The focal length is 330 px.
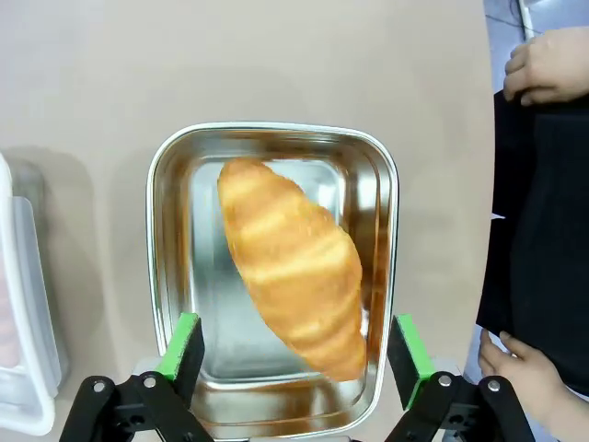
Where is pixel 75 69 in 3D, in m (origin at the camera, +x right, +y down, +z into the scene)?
(-0.152, -0.110, 0.175)

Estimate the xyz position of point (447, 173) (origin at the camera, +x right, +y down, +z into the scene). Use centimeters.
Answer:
(11.6, -4.2, 23.4)

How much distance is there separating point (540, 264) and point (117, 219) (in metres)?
0.39

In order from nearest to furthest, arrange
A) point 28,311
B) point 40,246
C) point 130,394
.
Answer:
point 130,394 < point 28,311 < point 40,246

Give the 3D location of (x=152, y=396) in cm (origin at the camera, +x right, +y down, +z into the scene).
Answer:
(-4.2, 4.9, 8.2)

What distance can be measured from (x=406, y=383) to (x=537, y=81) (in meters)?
0.31

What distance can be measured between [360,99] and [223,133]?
107 mm

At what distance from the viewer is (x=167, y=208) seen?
17.1 cm

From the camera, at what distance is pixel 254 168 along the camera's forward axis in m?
0.16

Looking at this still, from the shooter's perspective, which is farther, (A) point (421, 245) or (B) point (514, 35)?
(B) point (514, 35)

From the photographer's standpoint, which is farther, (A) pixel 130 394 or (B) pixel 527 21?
(B) pixel 527 21

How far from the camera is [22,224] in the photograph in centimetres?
14.0

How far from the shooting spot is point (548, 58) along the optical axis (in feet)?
0.73

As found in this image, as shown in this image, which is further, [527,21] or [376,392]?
[527,21]

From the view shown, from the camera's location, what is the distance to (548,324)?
0.894 ft

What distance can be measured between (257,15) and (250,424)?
0.895ft

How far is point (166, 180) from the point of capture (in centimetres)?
16.3

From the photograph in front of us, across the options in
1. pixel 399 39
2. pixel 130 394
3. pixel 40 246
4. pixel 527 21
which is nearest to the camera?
pixel 130 394

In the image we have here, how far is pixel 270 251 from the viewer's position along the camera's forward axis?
0.15m

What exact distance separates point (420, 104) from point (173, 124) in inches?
6.85

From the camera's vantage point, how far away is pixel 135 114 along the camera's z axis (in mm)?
189

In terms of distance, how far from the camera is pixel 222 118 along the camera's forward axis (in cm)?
20.0

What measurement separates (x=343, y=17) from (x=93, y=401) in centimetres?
25.7
